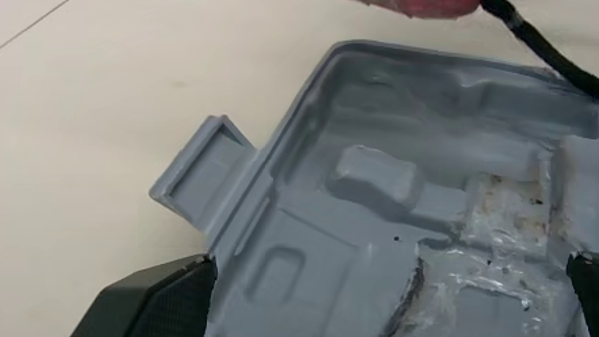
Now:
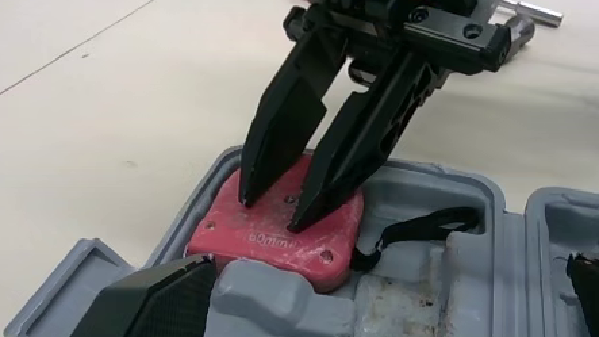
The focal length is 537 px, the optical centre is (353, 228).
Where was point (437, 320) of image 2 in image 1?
[547, 217]
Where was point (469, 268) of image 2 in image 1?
[584, 170]
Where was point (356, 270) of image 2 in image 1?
moved
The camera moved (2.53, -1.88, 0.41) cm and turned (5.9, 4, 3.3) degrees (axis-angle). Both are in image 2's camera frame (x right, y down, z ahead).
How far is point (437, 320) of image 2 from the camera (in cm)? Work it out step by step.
In image 1: (547, 217)
Lens distortion: small
Corrected for the turn = (547, 217) rotated by (-5.9, -4, -3.3) degrees = (507, 262)
Shift in x = 507 - 437 = 70 px
Pixels from centre = 507 - 353 = 154 px
Depth = (focal length × move right - pixels from centre × move ahead) / shift = (537 × 2.53 - 154 × 0.41) / 70 = (1358.61 - 63.14) / 70 = 1295.47 / 70 = 18.5 cm
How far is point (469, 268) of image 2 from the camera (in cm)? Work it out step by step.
In image 1: (584, 170)
Lens distortion: small
Corrected for the turn = (584, 170) rotated by (-5.9, -4, -3.3) degrees = (537, 215)
Shift in x = 537 - 469 = 68 px
Pixels from centre = 537 - 353 = 184 px
Depth = (focal length × move right - pixels from centre × move ahead) / shift = (537 × 2.53 - 184 × 0.41) / 68 = (1358.61 - 75.44) / 68 = 1283.17 / 68 = 18.9 cm
